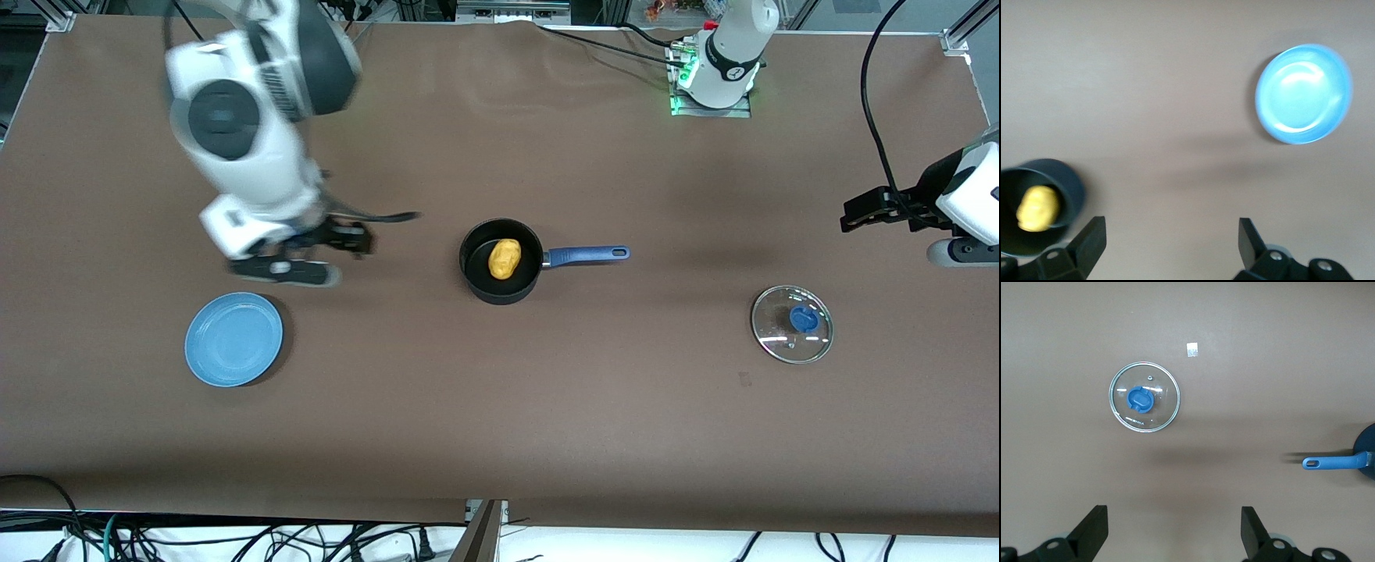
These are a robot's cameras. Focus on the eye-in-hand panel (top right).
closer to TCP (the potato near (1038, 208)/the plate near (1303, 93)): The potato
